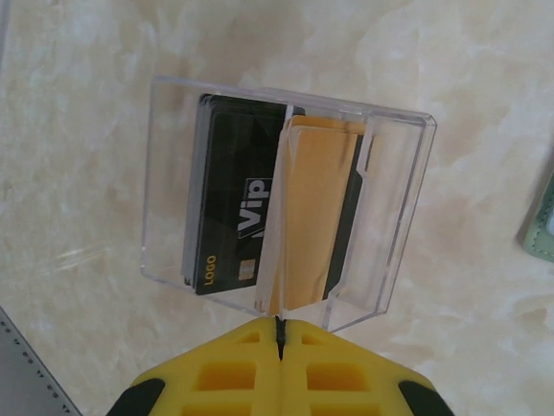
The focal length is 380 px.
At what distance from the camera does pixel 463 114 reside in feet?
0.55

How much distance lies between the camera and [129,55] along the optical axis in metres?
0.26

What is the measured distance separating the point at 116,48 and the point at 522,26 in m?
0.25

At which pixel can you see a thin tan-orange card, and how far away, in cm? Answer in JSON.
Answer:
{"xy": [314, 209], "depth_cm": 16.4}

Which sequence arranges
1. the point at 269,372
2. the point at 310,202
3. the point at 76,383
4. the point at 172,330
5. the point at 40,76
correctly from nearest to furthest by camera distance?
the point at 269,372 < the point at 310,202 < the point at 172,330 < the point at 40,76 < the point at 76,383

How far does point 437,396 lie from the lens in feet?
0.20

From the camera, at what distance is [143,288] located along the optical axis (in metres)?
0.30

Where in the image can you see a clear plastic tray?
(166, 190)

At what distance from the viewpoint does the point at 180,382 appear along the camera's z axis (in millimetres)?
64

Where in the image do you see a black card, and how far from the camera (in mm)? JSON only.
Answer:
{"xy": [233, 199], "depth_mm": 171}

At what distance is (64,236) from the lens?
0.34 m

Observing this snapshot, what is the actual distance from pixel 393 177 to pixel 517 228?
5.8 cm

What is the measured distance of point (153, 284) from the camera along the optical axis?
294 mm

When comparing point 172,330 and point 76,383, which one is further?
point 76,383

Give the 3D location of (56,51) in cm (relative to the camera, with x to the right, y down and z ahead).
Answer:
(-18.0, -12.8, 30.3)

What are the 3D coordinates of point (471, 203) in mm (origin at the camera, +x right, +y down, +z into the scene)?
(90, -2, 172)

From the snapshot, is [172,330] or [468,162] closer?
[468,162]

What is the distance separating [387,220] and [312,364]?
133mm

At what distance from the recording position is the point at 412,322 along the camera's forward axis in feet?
0.64

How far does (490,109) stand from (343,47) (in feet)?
0.25
